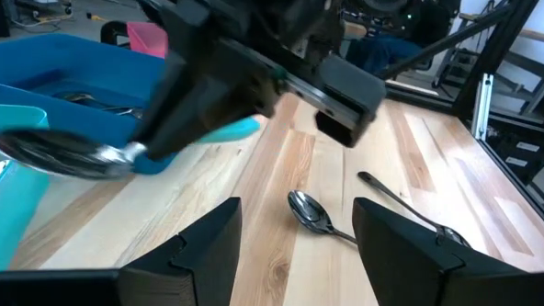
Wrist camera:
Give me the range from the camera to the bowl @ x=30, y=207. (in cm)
22.9
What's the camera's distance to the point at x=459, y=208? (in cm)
37.2
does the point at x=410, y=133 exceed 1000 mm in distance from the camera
No.
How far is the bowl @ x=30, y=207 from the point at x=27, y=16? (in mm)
4033
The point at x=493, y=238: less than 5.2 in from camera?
No.
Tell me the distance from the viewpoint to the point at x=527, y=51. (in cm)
341.1
